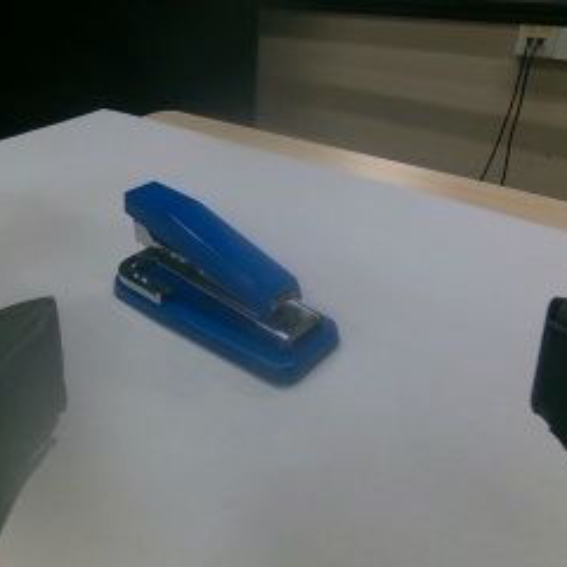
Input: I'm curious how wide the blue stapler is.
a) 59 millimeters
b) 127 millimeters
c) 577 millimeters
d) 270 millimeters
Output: a
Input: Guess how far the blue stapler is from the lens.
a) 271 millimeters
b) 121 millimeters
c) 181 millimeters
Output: a
